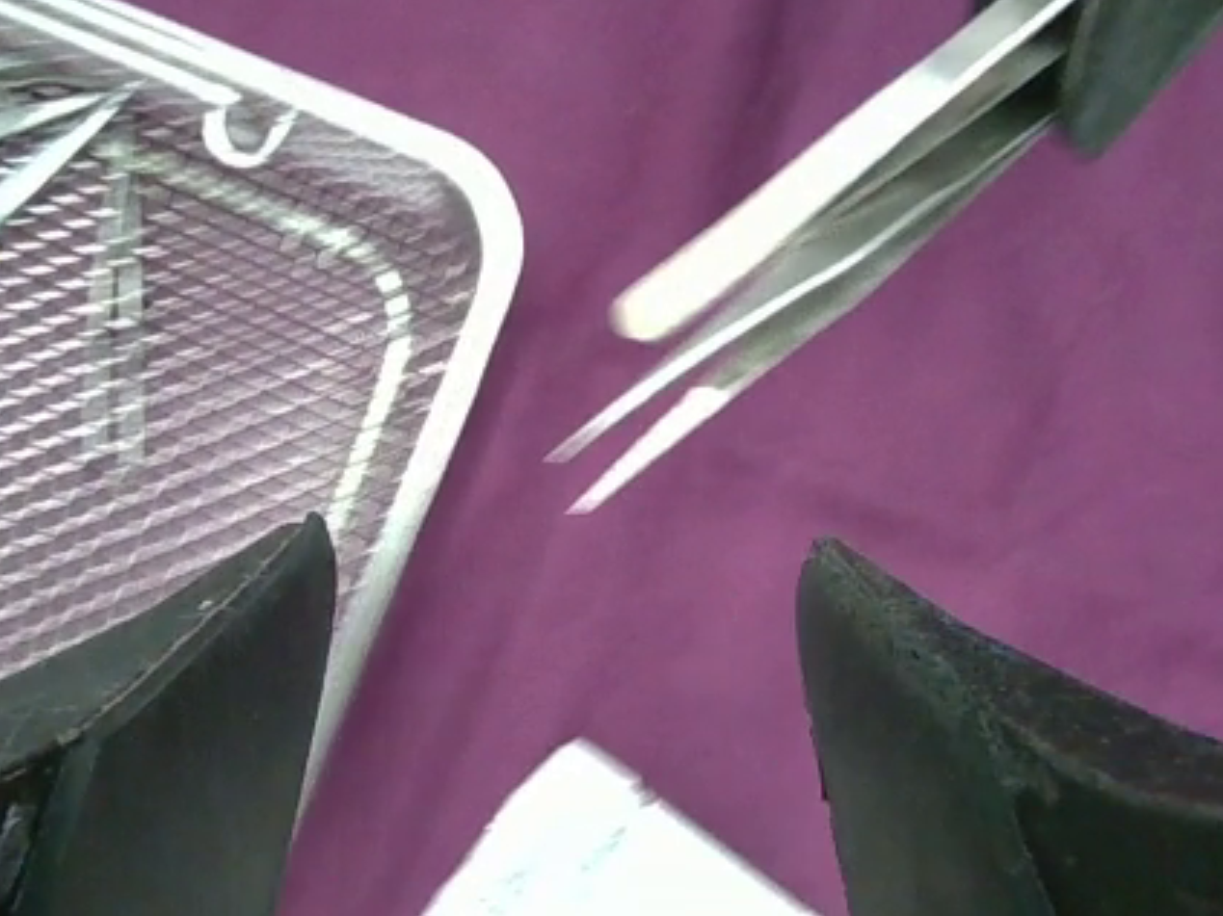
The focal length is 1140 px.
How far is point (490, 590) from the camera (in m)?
0.30
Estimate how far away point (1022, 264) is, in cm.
31.2
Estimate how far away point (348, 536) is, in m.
0.30
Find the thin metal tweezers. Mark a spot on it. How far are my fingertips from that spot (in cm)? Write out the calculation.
Where the fingertips would meet: pixel (557, 565), depth ~ 14.9 cm
Thin metal tweezers: pixel (845, 212), depth ~ 16.6 cm
Forward = object depth - fingertip depth = 16.6 - 14.9 = 1.7 cm
Right of the fingertips ~ 4.2 cm
Down from the fingertips ~ -4.9 cm
Straight-line distance = sqrt(forward**2 + right**2 + down**2) = sqrt(1.7**2 + 4.2**2 + (-4.9)**2) = 6.7 cm
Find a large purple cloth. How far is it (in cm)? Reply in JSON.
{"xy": [1175, 420], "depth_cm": 31.3}
